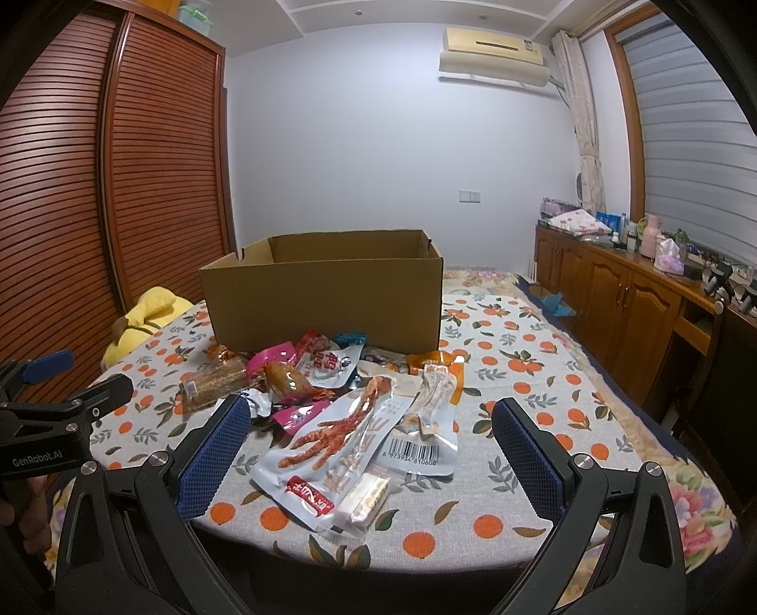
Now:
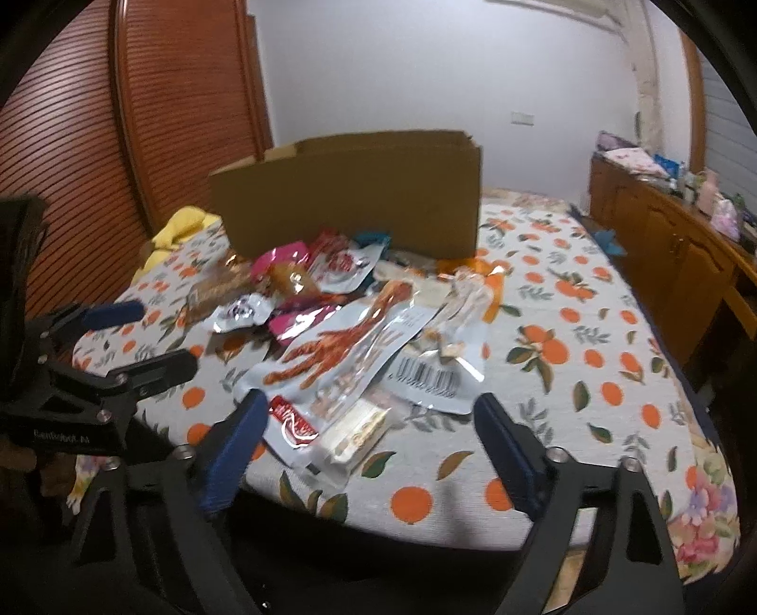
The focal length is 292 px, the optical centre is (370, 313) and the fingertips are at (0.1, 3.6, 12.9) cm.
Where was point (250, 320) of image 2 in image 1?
[254, 413]
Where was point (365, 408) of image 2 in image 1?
[370, 480]
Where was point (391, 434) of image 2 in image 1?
[392, 497]
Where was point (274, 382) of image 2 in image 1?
[288, 466]
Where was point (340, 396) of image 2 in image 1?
[346, 473]
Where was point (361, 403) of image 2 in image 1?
[367, 476]
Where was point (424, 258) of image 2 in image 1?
[395, 354]
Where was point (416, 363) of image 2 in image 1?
[403, 442]
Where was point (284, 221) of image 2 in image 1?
[269, 320]
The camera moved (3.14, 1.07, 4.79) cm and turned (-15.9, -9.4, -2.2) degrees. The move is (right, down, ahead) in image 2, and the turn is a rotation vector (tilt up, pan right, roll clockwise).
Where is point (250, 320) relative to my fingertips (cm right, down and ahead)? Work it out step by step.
Same point in image 1: (254, 413)
Lens distortion: too large to triangulate
Depth by eye: about 22.3 cm
Right of the camera: about -9.8 cm
Down from the camera: about 0.6 cm
From the fingertips = (right, down, depth) - fingertips = (-9.8, 0.6, 22.3) - (0.1, 3.6, 12.9) = (-9.9, -3.0, 9.4) cm
Is that point where the fingertips would close? no
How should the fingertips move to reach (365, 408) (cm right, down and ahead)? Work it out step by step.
Same point in image 1: (370, 480)
Lens distortion: significant, but it mostly cancels in the depth
Without the rotation = (370, 480) rotated by (15.9, 9.4, 2.2) degrees = (412, 387)
Parallax in x = 412 - 365 = 47 px
Pixels from centre = 412 - 370 = 42 px
Depth = (focal length * move right - pixels from centre * move ahead) / parallax = (292 * 3.14 - 42 * 4.79) / 47 = (916.88 - 201.18) / 47 = 715.7 / 47 = 15.2 cm
Right of the camera: about -0.3 cm
Down from the camera: about 5.2 cm
From the fingertips = (right, down, depth) - fingertips = (-0.3, 5.2, 15.2) - (0.1, 3.6, 12.9) = (-0.4, 1.6, 2.3) cm
Is that point where the fingertips would close? no
